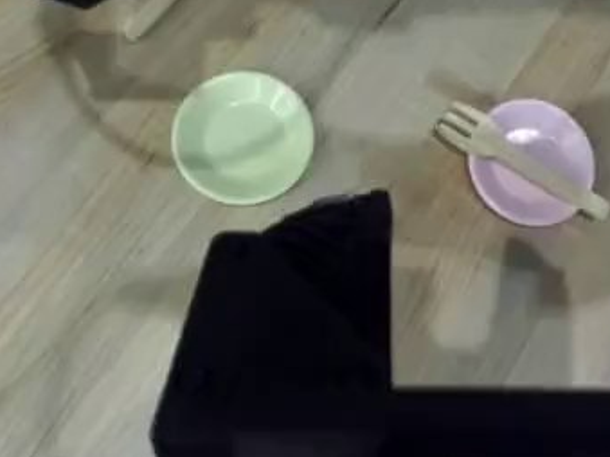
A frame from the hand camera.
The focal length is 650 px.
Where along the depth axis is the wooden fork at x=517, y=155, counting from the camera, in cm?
Approx. 38.9 centimeters
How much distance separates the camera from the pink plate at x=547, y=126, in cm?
Approx. 40.6 centimeters
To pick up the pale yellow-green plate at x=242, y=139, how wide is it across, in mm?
Approx. 79 millimeters
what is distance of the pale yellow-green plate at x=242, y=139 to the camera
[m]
Approx. 0.379 meters
